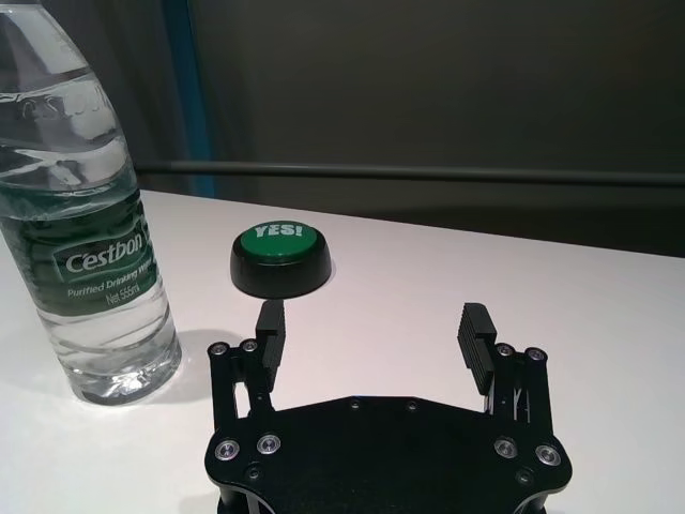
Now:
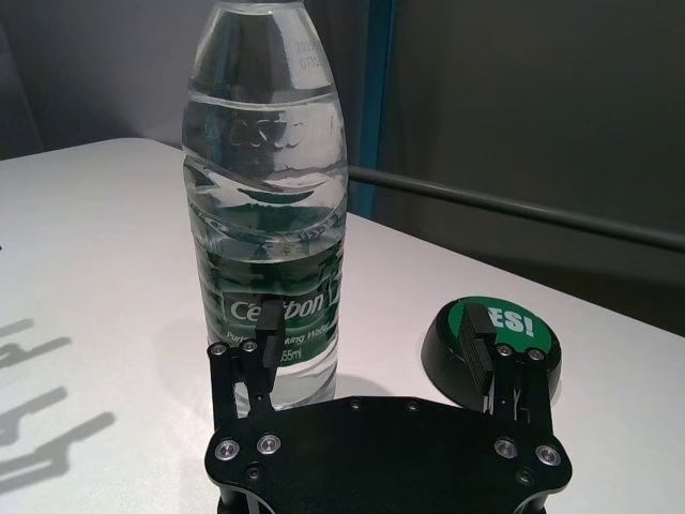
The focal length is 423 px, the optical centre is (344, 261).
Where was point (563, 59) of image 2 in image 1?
[359, 49]
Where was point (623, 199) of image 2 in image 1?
[430, 160]
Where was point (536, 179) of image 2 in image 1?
[362, 153]
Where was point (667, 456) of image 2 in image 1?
[412, 312]
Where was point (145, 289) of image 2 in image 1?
out of view
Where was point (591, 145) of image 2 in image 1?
[396, 118]
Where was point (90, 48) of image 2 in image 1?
out of view
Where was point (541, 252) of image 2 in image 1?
[379, 215]
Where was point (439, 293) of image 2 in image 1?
hidden
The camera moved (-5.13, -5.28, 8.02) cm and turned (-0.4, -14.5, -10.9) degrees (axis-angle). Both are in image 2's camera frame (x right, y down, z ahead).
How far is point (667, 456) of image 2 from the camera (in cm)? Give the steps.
Match in image 1: (412, 312)
Lens distortion: small
Corrected for the turn = (412, 312) rotated by (0.4, 14.5, 10.9) degrees = (516, 336)
Disparity in x = 516 - 667 = -151 px
Pixels from centre = 516 - 344 = 172 px
Depth = (focal length * move right - pixels from centre * move ahead) / disparity = (423 * (-5.13) - 172 * 8.02) / (-151) = (-2169.99 - 1379.44) / (-151) = -3549.43 / (-151) = 23.5 cm
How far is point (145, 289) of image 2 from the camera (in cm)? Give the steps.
Match in image 1: out of view, so can't triangulate
Depth ≈ 35.5 cm
